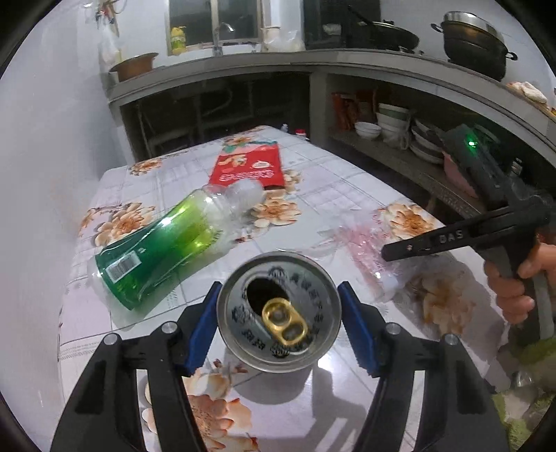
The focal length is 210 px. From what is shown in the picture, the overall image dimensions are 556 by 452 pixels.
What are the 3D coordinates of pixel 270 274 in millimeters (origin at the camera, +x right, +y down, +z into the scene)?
(-4, 19, 100)

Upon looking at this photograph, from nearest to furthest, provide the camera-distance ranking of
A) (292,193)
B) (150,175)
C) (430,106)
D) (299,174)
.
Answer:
(292,193) < (299,174) < (150,175) < (430,106)

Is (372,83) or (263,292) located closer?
(263,292)

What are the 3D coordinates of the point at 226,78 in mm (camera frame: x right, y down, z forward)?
(-272, -827, 887)

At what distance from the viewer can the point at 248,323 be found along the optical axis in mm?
94

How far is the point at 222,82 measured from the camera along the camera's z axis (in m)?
0.90

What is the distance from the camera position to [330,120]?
95.0cm

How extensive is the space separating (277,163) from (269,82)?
3.722 feet

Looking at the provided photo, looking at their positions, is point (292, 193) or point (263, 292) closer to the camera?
point (263, 292)

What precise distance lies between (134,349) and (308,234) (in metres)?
0.23

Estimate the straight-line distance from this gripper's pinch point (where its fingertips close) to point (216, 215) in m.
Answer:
0.12

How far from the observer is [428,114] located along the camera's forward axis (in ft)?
2.60

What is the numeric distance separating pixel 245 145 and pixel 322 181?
0.757ft

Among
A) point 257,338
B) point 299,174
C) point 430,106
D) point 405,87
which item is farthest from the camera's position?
point 405,87

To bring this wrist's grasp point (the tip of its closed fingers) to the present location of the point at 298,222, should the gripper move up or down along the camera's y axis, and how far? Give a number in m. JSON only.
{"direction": "up", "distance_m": 0.051}

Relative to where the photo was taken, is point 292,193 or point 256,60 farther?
point 256,60

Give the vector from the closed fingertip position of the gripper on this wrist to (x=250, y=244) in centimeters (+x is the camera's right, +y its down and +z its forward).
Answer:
(-3.3, -2.3, 12.6)

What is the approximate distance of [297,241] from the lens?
257 mm

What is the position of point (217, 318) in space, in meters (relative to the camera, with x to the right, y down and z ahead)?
(-0.029, 0.040, 0.094)

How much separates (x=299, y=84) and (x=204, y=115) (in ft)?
2.20

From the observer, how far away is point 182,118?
1154mm

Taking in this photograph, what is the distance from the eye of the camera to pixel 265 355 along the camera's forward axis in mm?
89

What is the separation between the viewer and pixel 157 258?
0.594 ft

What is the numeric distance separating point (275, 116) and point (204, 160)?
111.8 cm

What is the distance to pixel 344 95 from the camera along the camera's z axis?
0.86m

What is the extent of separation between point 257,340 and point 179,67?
3.494 feet

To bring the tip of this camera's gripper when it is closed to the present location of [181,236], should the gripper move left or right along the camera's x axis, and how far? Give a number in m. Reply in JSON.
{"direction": "left", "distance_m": 0.095}
